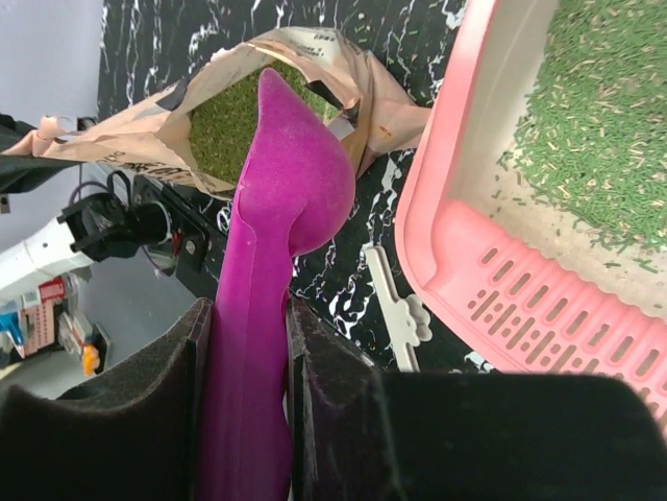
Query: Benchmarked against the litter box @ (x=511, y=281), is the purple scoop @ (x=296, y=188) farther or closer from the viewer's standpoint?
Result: Closer.
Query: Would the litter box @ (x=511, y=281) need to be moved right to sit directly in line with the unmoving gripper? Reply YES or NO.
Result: NO.
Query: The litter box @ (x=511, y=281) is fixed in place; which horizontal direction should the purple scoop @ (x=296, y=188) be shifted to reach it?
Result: Right.
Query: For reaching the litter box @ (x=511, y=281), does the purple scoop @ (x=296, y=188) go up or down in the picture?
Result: Down.
